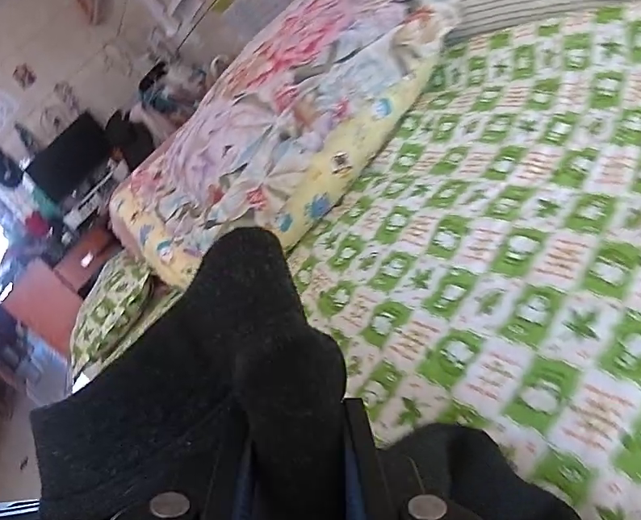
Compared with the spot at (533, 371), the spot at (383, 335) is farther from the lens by 0.112 meters.
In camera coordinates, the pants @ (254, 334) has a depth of 0.111 meters.
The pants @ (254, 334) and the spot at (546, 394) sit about 0.215 meters from each other.
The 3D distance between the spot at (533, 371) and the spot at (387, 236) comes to 0.234 meters.
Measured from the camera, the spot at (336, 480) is 0.107 meters away.
